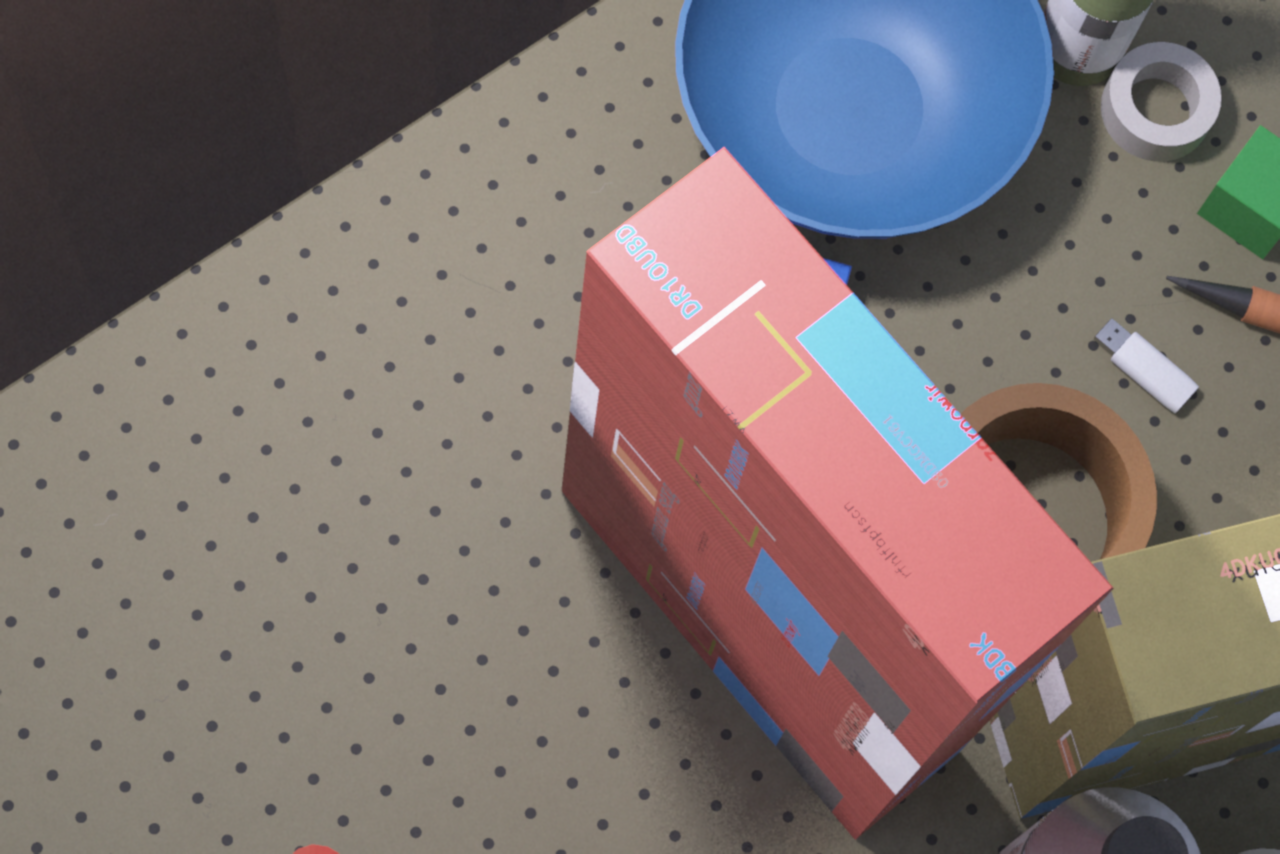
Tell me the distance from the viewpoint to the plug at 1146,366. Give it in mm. ~1246mm.
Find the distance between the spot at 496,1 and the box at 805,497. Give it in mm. ~865mm.
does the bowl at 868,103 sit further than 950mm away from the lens Yes.
